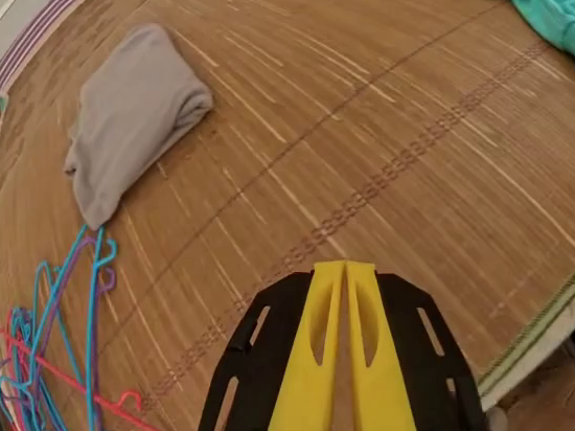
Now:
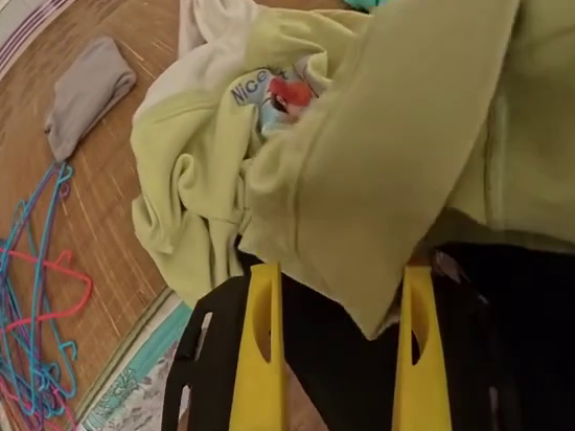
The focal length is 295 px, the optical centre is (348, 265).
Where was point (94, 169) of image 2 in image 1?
[155, 259]
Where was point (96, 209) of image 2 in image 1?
[172, 336]
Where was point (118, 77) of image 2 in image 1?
[183, 100]
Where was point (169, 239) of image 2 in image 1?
out of view
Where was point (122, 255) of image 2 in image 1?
out of view
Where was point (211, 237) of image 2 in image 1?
out of view
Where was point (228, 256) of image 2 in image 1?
out of view
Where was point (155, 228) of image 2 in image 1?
out of view
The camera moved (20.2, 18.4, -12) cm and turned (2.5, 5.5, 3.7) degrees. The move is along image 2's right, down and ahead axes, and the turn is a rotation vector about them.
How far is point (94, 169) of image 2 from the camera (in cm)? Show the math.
Same point in image 1: (155, 259)
Lens distortion: too large to triangulate
Estimated depth ≈ 38.1 cm
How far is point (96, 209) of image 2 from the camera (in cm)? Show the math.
Same point in image 1: (172, 336)
Lens distortion: too large to triangulate
Estimated depth ≈ 36.2 cm
